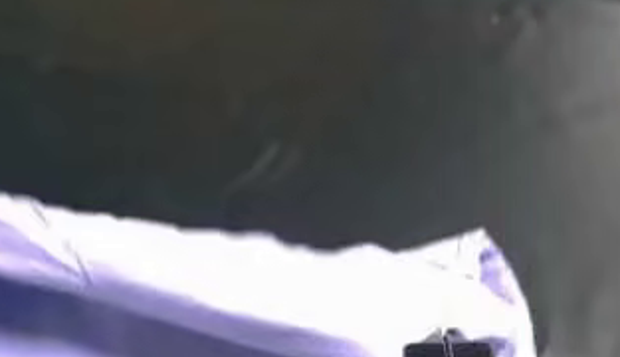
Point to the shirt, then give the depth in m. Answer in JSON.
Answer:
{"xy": [74, 336], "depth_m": 0.308}

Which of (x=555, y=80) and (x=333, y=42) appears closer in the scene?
(x=555, y=80)

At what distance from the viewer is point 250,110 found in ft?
1.481

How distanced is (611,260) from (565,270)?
25mm

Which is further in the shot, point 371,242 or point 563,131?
point 563,131

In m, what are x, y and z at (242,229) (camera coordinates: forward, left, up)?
(0.367, 0.035, -0.028)

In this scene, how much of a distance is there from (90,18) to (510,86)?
36.0cm

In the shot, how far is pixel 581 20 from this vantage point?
0.480 m

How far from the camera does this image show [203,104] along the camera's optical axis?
465mm

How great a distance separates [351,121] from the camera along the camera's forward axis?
0.426 m

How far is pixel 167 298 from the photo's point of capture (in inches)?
10.39

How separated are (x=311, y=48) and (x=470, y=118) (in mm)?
148

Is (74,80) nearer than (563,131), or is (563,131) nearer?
(563,131)

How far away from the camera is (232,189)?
15.47 inches

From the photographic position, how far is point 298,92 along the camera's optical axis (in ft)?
1.511

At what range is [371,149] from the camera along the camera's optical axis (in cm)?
40.2

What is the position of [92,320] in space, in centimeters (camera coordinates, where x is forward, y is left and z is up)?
(31.1, 9.7, -6.4)

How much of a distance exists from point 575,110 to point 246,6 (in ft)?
0.963
